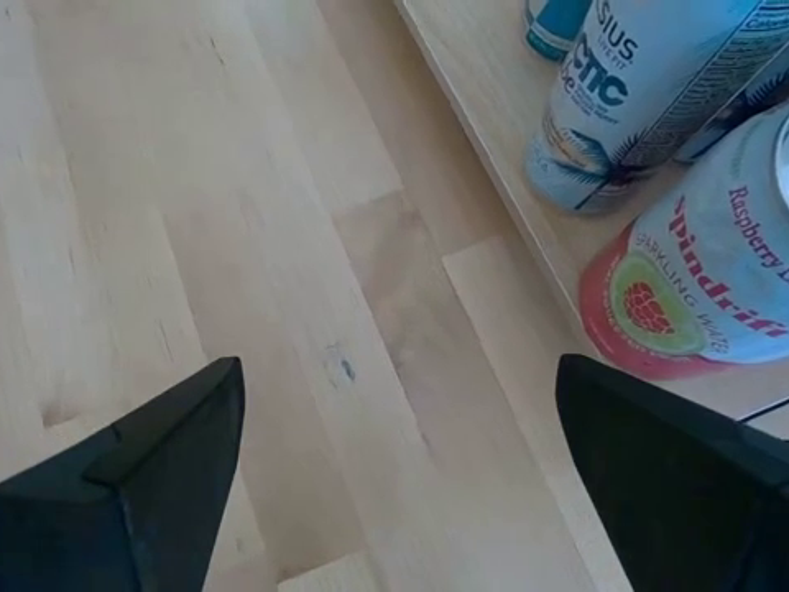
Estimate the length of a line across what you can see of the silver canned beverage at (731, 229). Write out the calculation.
Real span ~ 6.6 cm
Endpoints: (715, 146), (758, 362)
Apparent span = sqrt((758 - 715)**2 + (362 - 146)**2) = 220 px
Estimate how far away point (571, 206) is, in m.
0.245
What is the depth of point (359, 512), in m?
0.264
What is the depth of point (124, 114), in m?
0.339
